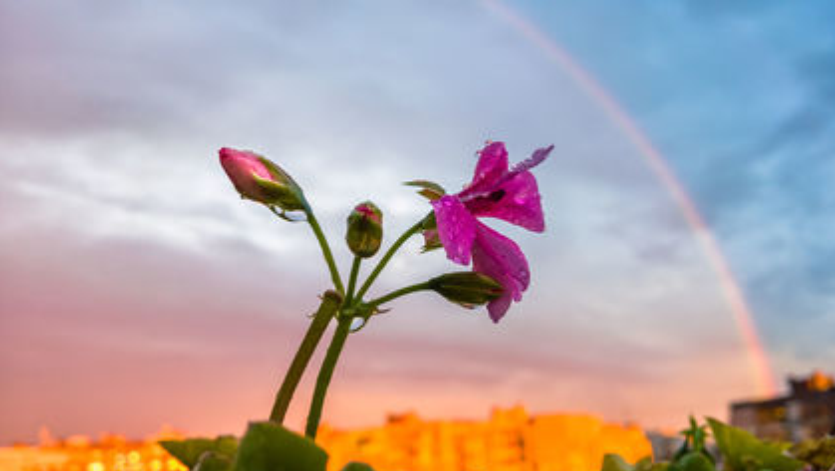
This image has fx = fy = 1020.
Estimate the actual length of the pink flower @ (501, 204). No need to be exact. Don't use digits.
Five centimetres
